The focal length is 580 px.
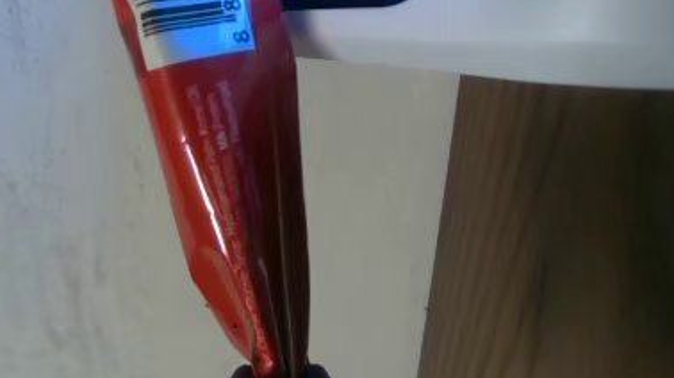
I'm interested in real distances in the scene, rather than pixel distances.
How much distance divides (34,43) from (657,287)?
0.600 feet

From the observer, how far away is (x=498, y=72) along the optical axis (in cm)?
6.7

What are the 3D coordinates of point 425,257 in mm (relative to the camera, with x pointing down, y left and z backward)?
(29, -36, -251)

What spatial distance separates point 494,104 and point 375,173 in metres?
0.05

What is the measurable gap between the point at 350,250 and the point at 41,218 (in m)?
0.12

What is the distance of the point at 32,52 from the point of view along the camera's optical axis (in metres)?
0.17

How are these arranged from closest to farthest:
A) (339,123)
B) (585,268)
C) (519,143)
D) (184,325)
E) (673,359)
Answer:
(673,359)
(585,268)
(519,143)
(339,123)
(184,325)

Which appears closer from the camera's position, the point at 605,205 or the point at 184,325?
the point at 605,205

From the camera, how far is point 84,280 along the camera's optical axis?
21.7cm

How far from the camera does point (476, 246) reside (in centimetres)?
21.7

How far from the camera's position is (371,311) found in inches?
10.23

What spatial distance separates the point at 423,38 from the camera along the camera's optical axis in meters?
0.07

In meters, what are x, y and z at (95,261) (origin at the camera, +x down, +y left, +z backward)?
(0.028, 0.093, -0.214)

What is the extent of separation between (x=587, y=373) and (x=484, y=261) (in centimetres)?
5.9

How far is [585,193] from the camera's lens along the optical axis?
0.514 feet

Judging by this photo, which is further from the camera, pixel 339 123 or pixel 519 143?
pixel 339 123

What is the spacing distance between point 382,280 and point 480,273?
0.05 meters

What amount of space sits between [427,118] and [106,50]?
0.12 metres

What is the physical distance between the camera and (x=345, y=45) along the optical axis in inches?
3.40

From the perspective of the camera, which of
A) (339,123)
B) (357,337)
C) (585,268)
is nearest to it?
(585,268)

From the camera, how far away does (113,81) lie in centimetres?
18.4

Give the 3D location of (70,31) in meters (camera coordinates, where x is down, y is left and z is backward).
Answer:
(-0.050, 0.084, -0.174)

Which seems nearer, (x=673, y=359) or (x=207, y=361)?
(x=673, y=359)
